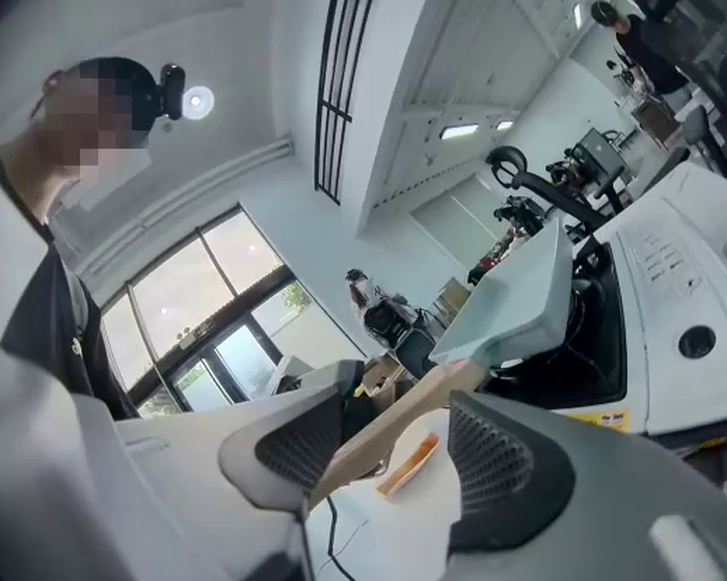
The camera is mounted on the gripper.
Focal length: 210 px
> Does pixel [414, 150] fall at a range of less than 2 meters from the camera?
no
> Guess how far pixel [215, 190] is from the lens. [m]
3.11 meters
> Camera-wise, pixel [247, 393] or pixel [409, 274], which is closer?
pixel [247, 393]
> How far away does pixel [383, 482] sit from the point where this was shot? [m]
0.27 meters
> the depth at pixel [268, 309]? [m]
3.07 meters
